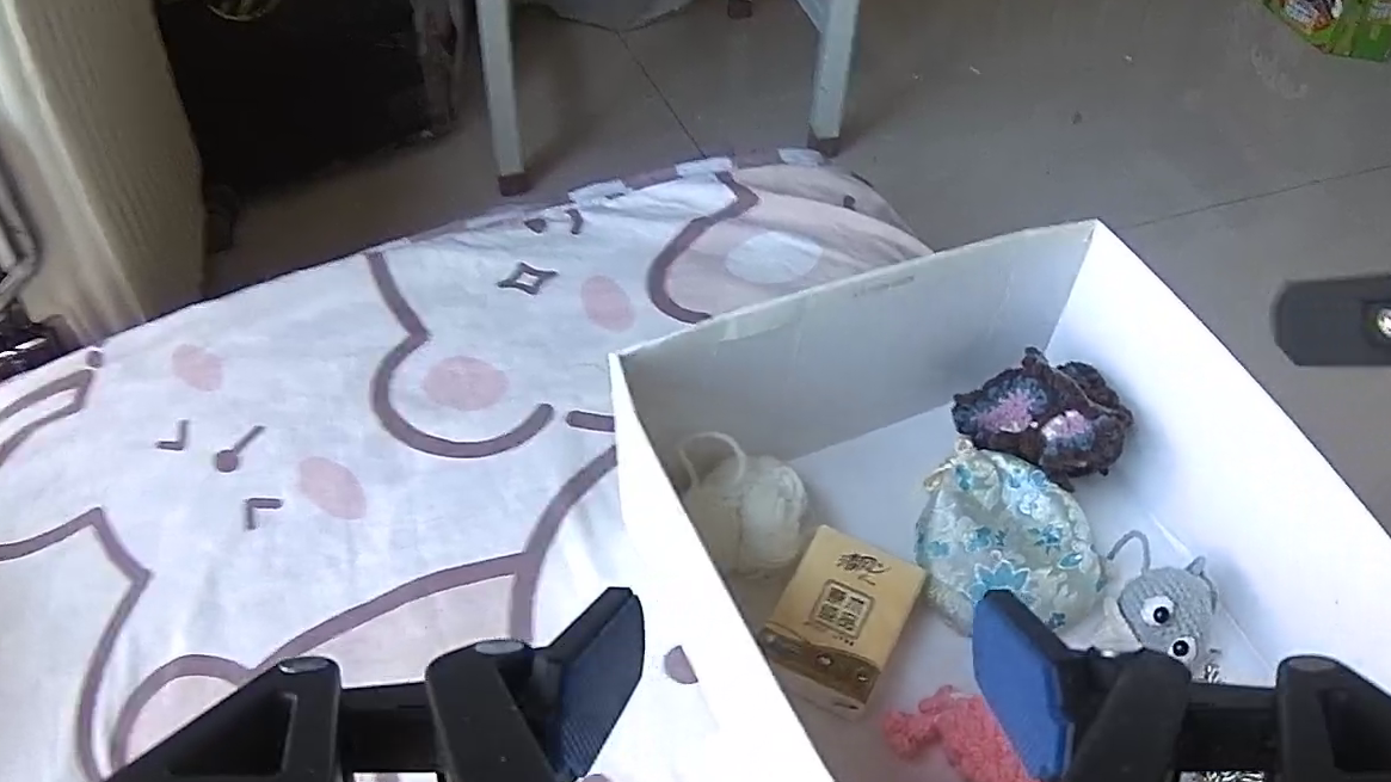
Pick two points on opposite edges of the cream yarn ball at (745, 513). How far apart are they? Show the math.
Actual size ≈ 5.8 cm
Endpoints: (741, 446), (750, 576)
Size in the image = sqrt((750 - 741)^2 + (576 - 446)^2) = 130 px
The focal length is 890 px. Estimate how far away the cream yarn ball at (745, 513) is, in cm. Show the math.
Distance = focal length * actual size / size in the image = 890 * 5.8 / 130 = 39.7 cm
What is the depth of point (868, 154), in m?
0.96
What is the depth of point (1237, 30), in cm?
140.0
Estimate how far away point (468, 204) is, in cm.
84.0
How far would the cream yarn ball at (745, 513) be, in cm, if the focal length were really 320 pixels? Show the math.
Distance = focal length * actual size / size in the image = 320 * 5.8 / 130 = 14.3 cm
